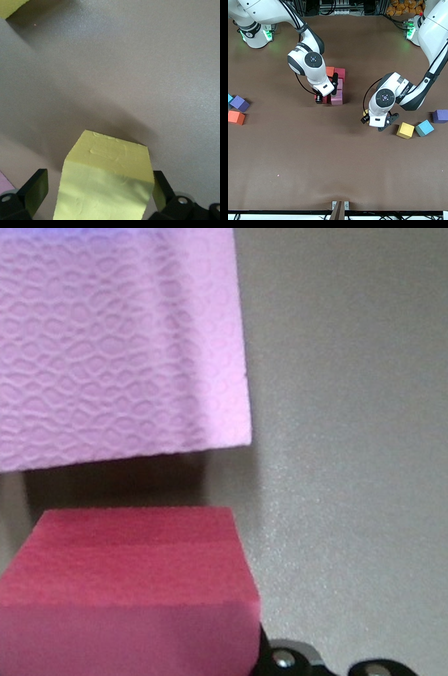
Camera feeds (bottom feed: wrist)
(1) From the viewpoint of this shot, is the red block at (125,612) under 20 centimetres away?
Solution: yes
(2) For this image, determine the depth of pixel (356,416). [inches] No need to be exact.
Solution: 7 inches
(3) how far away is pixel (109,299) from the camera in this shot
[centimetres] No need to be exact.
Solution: 11 centimetres
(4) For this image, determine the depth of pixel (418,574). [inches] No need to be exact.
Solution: 8 inches
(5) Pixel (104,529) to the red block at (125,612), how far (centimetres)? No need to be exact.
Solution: 4 centimetres
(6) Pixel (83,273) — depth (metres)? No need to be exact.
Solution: 0.11 metres
